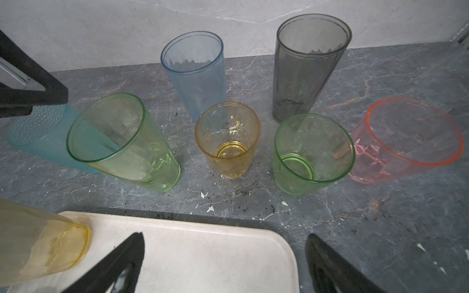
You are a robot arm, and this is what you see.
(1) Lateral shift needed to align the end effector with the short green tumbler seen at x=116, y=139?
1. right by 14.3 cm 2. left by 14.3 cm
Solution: 2
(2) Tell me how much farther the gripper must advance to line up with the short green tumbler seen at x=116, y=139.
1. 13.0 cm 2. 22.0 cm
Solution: 1
